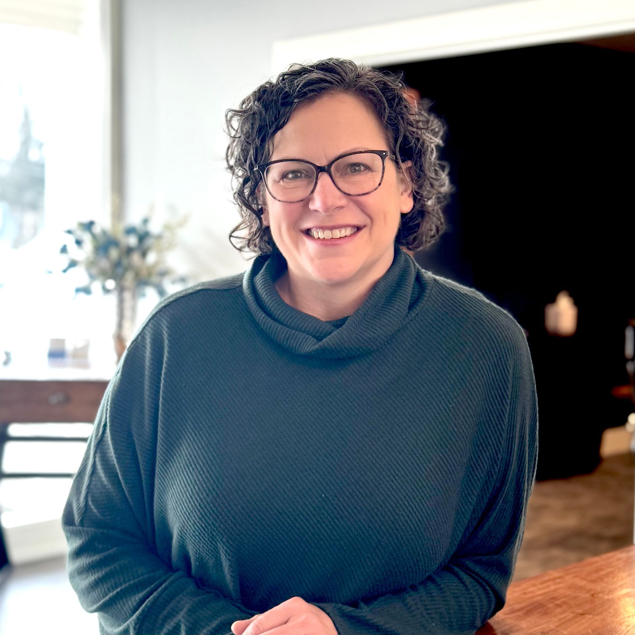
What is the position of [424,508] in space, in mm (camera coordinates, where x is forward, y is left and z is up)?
(1037, -149, -266)

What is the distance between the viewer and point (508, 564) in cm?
108

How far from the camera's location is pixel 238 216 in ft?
10.9

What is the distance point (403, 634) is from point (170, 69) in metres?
2.98

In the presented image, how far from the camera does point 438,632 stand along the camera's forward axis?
3.32 ft

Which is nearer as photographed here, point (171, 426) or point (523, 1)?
point (171, 426)

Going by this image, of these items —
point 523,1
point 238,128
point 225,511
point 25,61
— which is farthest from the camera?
point 25,61

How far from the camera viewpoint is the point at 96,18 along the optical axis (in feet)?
11.4

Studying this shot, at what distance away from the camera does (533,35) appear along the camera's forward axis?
98.9 inches

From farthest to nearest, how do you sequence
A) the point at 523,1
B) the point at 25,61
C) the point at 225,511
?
the point at 25,61, the point at 523,1, the point at 225,511

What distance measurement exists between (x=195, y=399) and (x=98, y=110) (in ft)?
9.40

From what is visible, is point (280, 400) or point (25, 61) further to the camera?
point (25, 61)

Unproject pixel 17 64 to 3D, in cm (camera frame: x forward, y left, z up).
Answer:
(351, 141, 119)

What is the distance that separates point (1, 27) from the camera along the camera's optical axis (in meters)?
3.40

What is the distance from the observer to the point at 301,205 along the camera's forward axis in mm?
1105

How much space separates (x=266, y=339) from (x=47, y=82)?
297cm

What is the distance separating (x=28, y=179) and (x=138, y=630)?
301cm

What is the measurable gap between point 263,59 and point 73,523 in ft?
8.06

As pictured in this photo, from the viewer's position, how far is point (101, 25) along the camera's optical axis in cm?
348

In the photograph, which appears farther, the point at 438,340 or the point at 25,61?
the point at 25,61

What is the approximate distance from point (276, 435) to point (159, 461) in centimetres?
18

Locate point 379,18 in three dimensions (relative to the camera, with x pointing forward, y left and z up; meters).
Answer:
(2.84, -0.23, 1.14)

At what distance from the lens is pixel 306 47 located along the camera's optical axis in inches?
118
